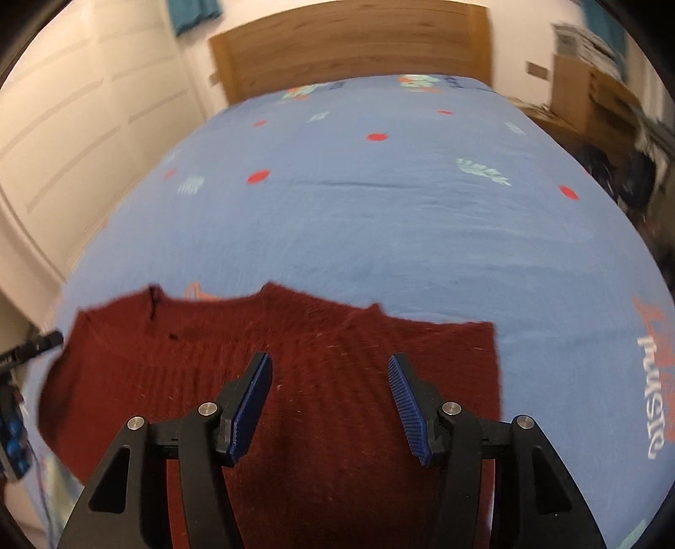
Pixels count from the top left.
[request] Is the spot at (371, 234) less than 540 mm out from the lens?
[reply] yes
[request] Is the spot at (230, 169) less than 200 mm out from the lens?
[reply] no
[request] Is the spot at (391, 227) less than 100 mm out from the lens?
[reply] no
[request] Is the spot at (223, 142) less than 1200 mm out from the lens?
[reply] yes
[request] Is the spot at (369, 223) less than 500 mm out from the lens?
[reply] yes
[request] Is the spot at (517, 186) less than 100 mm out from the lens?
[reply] no
